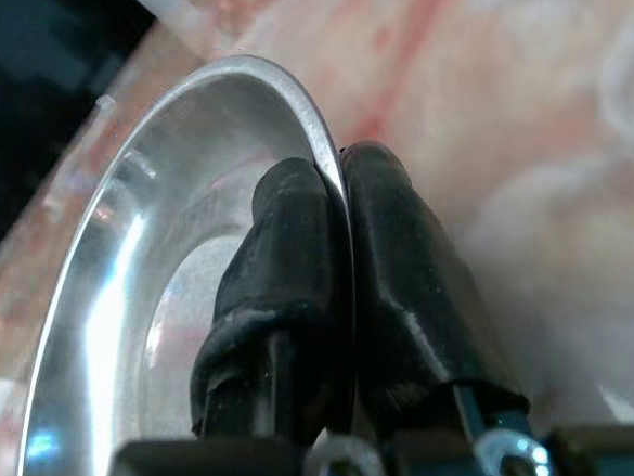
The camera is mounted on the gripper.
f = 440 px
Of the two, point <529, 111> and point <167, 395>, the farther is point <167, 395>.
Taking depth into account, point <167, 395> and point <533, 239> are 14.8 centimetres apart.
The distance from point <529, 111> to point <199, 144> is 12.1 centimetres.
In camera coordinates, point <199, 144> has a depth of 17.9 centimetres.
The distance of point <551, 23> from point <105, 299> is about 21.4 centimetres.
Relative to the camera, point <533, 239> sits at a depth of 11.2 centimetres.
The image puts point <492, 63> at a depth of 14.8 centimetres.
